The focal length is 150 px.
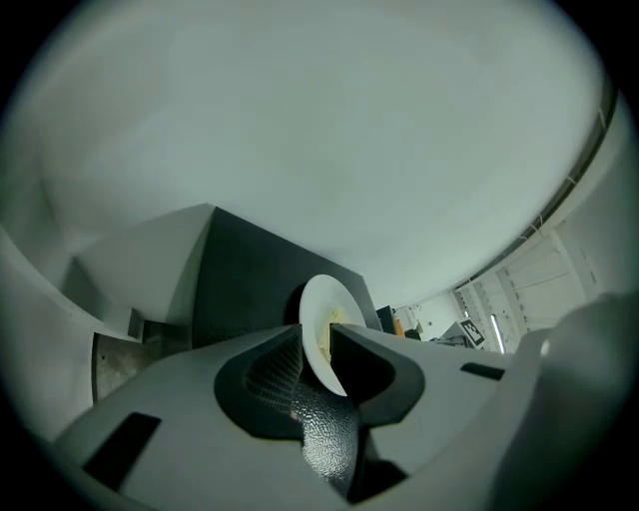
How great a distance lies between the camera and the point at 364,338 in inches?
3.13

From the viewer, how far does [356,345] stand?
78mm
